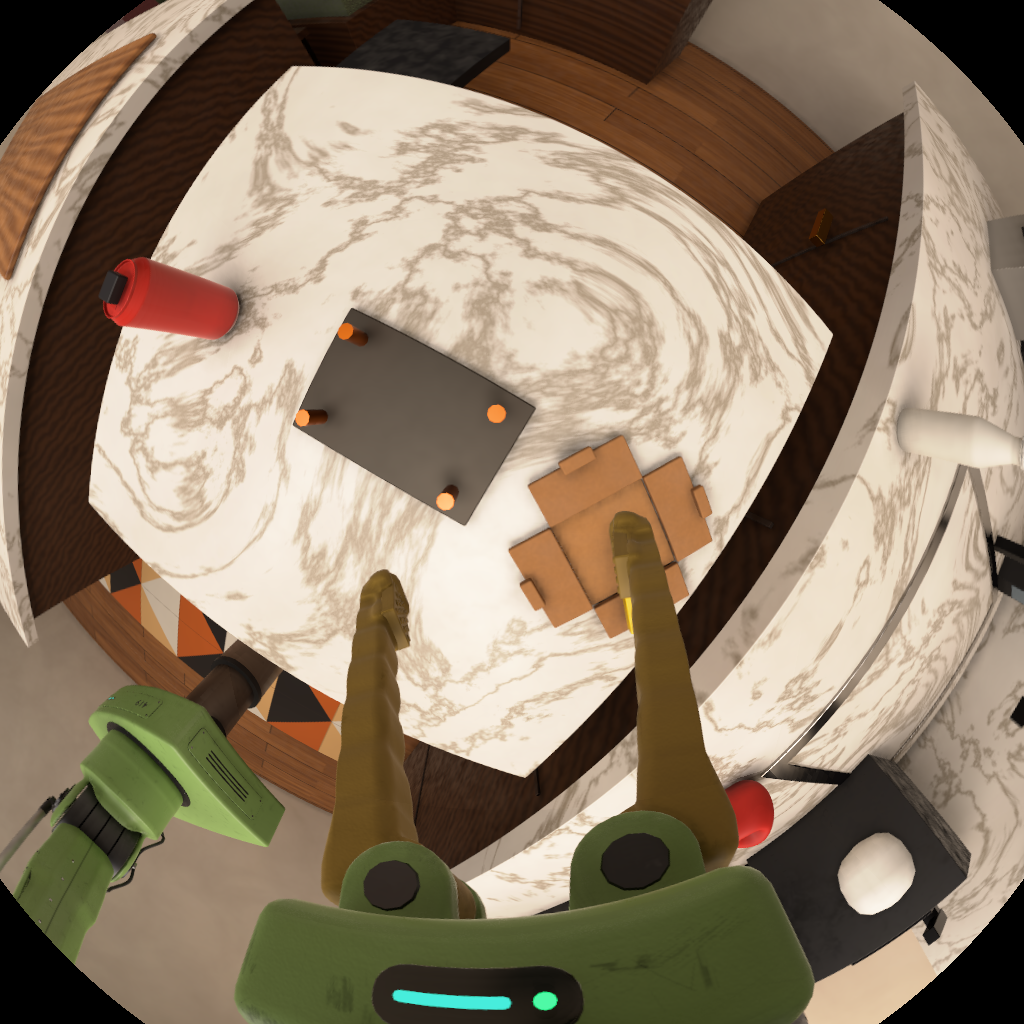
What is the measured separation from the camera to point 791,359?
0.352 meters

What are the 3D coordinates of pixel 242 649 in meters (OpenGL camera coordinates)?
(-0.621, -0.317, -0.682)

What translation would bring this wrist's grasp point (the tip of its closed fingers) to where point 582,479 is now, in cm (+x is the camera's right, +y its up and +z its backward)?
(7.3, 5.7, -20.2)

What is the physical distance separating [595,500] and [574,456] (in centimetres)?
5.3

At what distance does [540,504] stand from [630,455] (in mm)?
104

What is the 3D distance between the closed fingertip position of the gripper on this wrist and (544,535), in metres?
0.219

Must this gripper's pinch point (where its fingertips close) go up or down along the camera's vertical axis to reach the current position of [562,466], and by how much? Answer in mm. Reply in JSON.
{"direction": "up", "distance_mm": 68}

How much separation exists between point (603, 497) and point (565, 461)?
5.7 cm

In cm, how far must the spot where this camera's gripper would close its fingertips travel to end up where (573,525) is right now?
23.3

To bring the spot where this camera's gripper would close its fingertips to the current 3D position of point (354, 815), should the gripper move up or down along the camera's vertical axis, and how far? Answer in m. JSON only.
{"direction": "down", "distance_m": 0.031}

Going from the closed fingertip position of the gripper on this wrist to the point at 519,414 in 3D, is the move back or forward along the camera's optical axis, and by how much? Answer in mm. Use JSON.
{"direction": "forward", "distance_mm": 187}

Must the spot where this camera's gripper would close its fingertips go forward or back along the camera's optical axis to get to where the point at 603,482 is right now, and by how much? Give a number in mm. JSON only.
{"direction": "forward", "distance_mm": 203}

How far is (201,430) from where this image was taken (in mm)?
355

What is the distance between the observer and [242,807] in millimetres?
364

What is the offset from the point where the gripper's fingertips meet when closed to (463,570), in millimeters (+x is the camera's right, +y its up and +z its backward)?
(-50, -39, -235)

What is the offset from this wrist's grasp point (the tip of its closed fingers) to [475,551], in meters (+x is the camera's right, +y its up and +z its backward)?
(-0.036, -0.017, -0.230)

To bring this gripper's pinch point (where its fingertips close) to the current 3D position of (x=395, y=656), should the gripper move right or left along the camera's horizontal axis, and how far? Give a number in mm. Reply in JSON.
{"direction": "left", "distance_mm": 38}

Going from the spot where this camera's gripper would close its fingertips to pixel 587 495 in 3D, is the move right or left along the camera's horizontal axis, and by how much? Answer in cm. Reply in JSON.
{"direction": "right", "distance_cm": 7.9}

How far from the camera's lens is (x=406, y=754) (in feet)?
5.244

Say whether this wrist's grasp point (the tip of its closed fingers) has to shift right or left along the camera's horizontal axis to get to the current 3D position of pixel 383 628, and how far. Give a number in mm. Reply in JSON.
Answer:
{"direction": "left", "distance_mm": 43}
